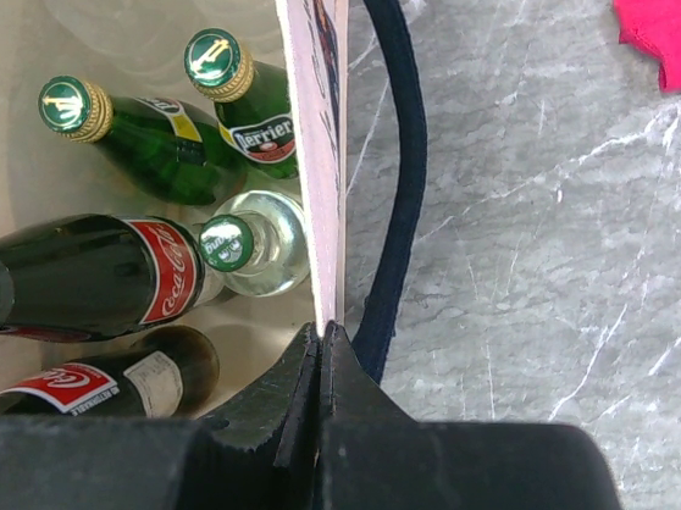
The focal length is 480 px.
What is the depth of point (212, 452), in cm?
3.9
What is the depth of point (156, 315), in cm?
24.2
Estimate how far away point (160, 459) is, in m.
0.03
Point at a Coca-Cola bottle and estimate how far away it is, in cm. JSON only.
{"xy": [82, 277], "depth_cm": 19.6}
